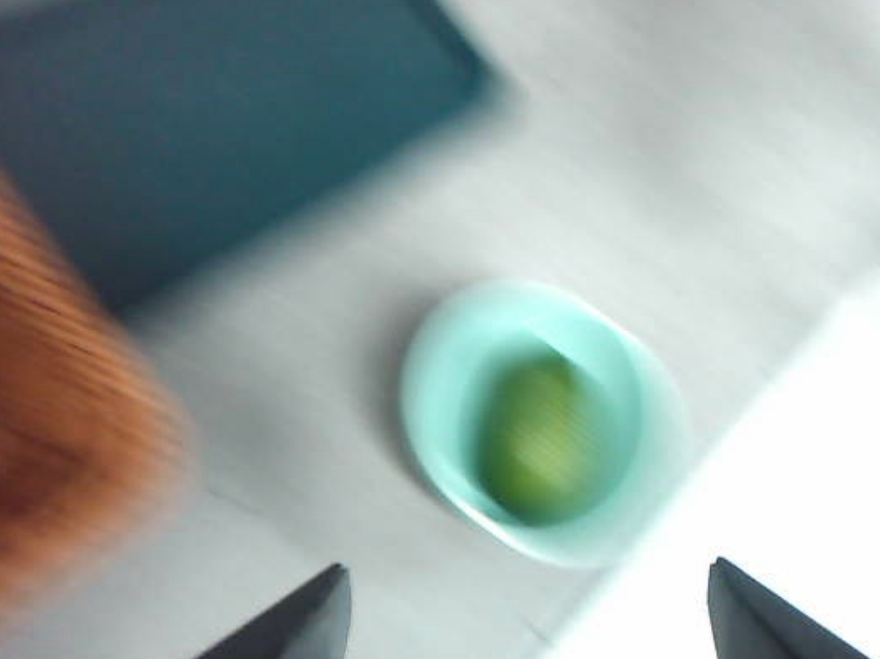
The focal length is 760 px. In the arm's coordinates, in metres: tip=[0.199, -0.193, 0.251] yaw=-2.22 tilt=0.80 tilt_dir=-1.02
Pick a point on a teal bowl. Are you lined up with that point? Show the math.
Teal bowl: pixel (607, 354)
Spot straight below the gripper: (342, 655)
Error right in the picture ≈ 0.112 m
Error up in the picture ≈ 0.142 m
Picture right, in the arm's axes = (cos(yaw), sin(yaw)) = (cos(-2.22), sin(-2.22)) = (-0.605, -0.797)
Picture up, in the arm's axes = (-sin(yaw), cos(yaw)) = (0.797, -0.605)
Move = error right · picture right + error up · picture up = 0.112 · (-0.605, -0.797) + 0.142 · (0.797, -0.605) = (0.045, -0.175) m
New position = tip + move = (0.199, -0.193) + (0.045, -0.175) = (0.244, -0.368) m
Length of the move = √(0.045² + (-0.175)²) = 0.181 m
Lined up (within 0.02 m)? 0.181 ≥ 0.02, so no
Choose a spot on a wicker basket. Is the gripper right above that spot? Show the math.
Wicker basket: pixel (83, 447)
Spot straight below the gripper: (342, 655)
Error right in the picture ≈ -0.107 m
Error up in the picture ≈ 0.071 m
Picture right, in the arm's axes = (cos(yaw), sin(yaw)) = (cos(-2.22), sin(-2.22)) = (-0.605, -0.797)
Picture up, in the arm's axes = (-sin(yaw), cos(yaw)) = (0.797, -0.605)
Move = error right · picture right + error up · picture up = -0.107 · (-0.605, -0.797) + 0.071 · (0.797, -0.605) = (0.121, 0.042) m
New position = tip + move = (0.199, -0.193) + (0.121, 0.042) = (0.320, -0.151) m
Length of the move = √(0.121² + 0.042²) = 0.128 m
Lined up (within 0.02 m)? 0.128 ≥ 0.02, so no
